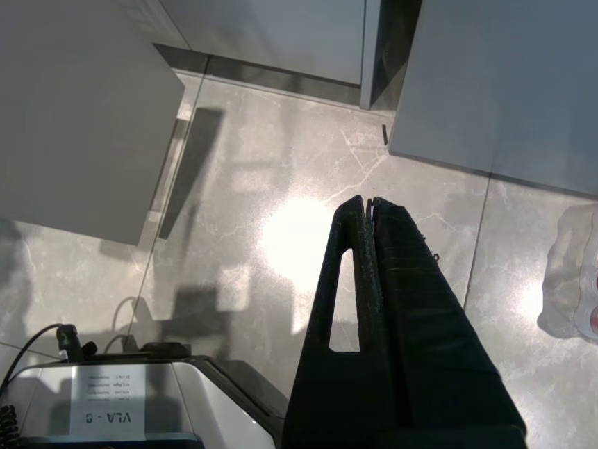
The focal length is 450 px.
how far away is point <487, 120> from the camera in this shot
I need it in mm.

599 millimetres

From point <319, 203>, how far is point <487, 120>, in mm?

343 millimetres

Camera-to-point <319, 203> range, in mm?

842 millimetres

Judge whether point <547, 78> lies more than 310 millimetres away from the camera.

yes

